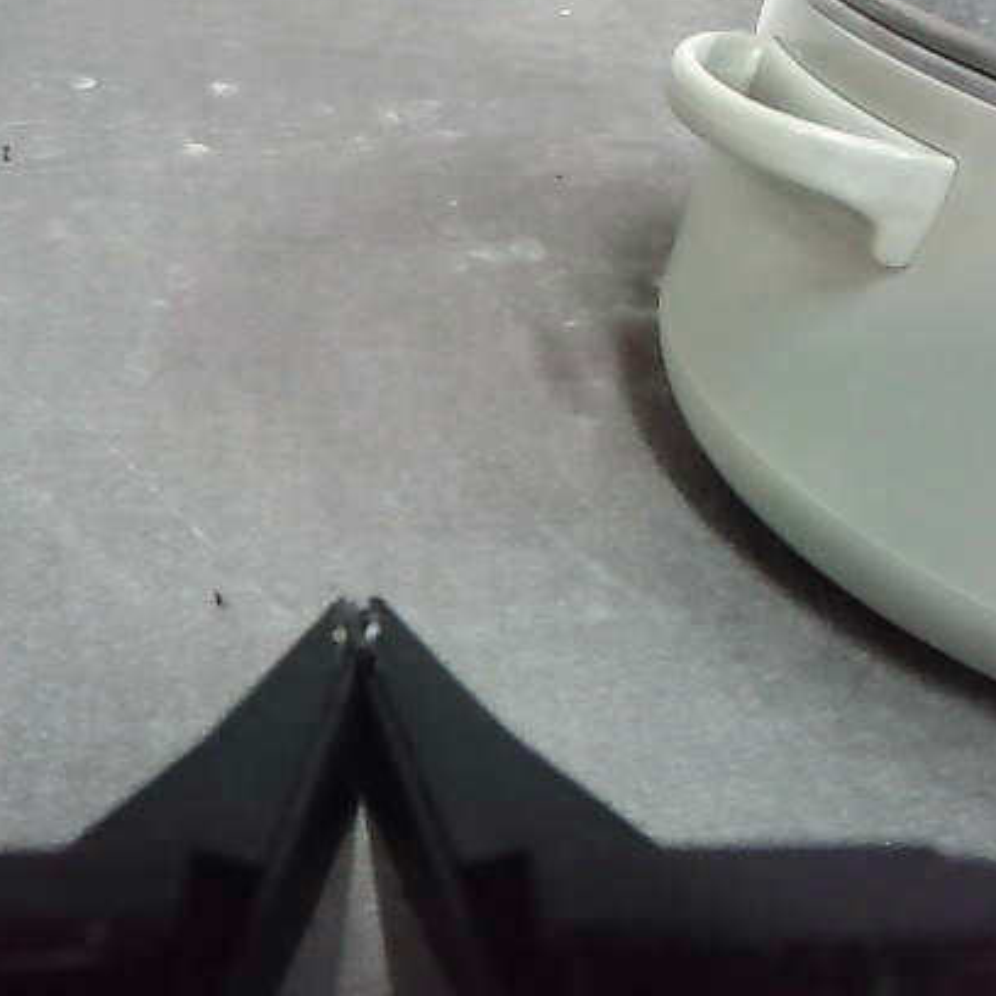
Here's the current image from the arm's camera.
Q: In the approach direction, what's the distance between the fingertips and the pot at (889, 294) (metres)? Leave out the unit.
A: 0.114
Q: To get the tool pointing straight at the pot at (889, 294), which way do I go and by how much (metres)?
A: 0.112 to the right / 0.013 up
